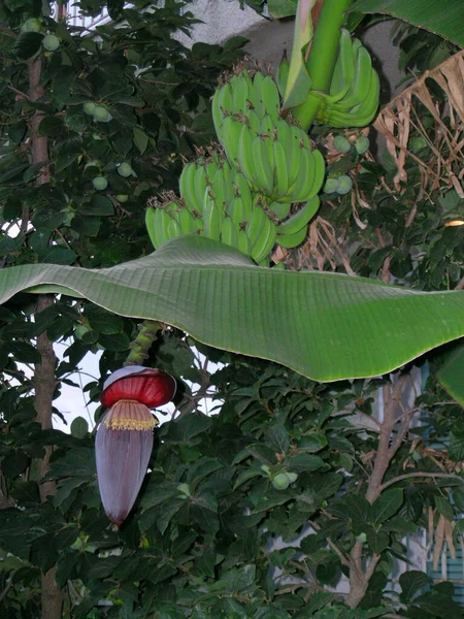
Query: As seen in the photo, which lies farther from the camera: the green banana stem near column 142, row 343 or the green banana near column 358, row 83?
Result: the green banana
Query: Looking at this photo, what's the depth of the bunch of green bananas near column 246, row 176? (in meters) No need to be exact.
Result: approximately 2.5m
Query: What's the actual width across the bunch of green bananas near column 246, row 176? (in meters) No need to be exact.
Result: approximately 0.4m
Query: What's the depth of the yellow stamen cluster in this frame? (in meters) No need to be exact.
Result: approximately 2.1m
Query: What's the biggest dimension of the yellow stamen cluster? (in meters) No need to be exact.
Result: approximately 0.1m
Query: I want to know how far the yellow stamen cluster near column 130, row 417 is from the bunch of green bananas near column 246, row 176. (in meters) No need to be exact.
Result: approximately 0.7m
Query: Test: the green banana near column 358, row 83 width greater than 0.02m?
Result: yes
